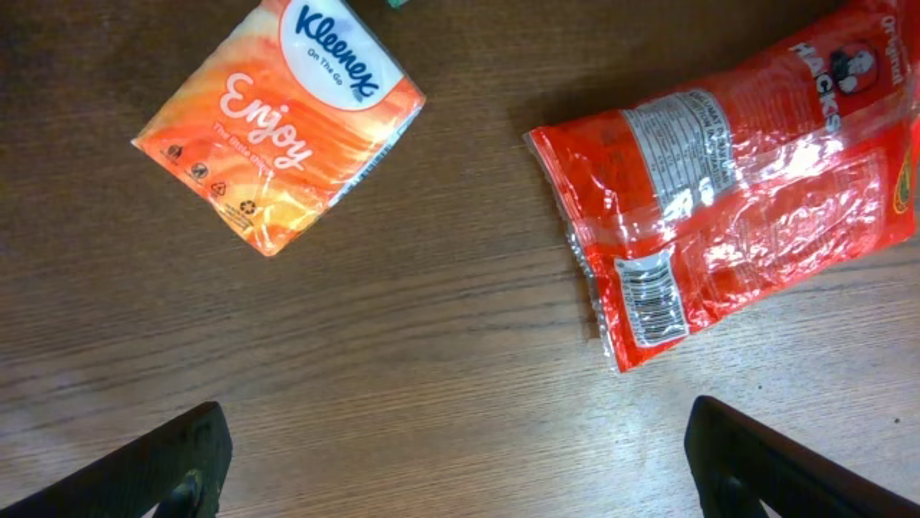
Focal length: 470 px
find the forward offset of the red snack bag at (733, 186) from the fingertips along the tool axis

3.8 in

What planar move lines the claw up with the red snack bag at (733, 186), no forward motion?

4.0 in to the right, 0.8 in up

